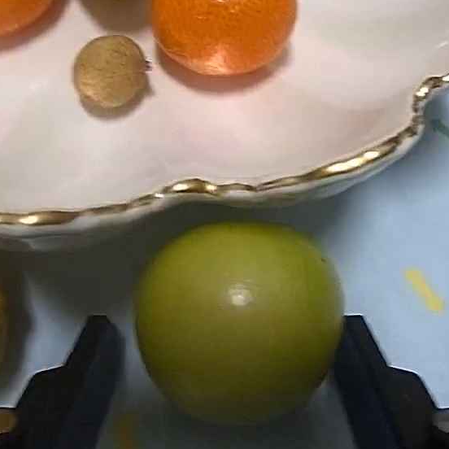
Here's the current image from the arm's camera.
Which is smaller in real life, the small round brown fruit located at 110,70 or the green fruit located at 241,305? small round brown fruit
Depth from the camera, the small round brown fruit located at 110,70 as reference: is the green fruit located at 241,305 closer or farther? closer
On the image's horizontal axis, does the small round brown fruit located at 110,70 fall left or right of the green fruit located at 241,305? left
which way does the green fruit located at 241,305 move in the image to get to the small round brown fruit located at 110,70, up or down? up
